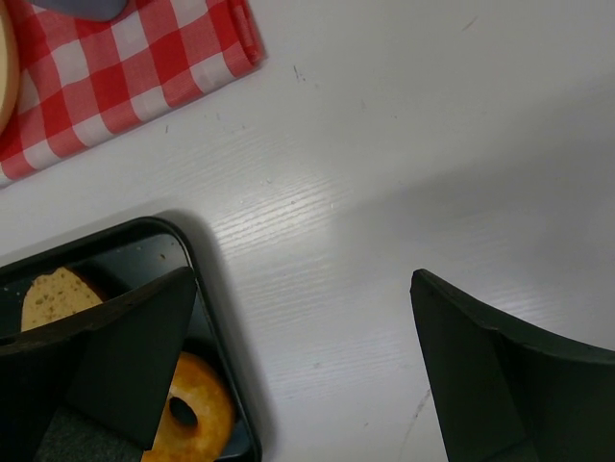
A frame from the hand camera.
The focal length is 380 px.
Question: Between saying the black tray near (122, 257) is on the photo's right and saying it is on the photo's left, which is accurate, the second or the first?
Answer: The second

Question: If horizontal pixel positions are counted from the image's right edge, is the bread near (56, 295)'s value smaller or larger than the gripper's?
Answer: Larger

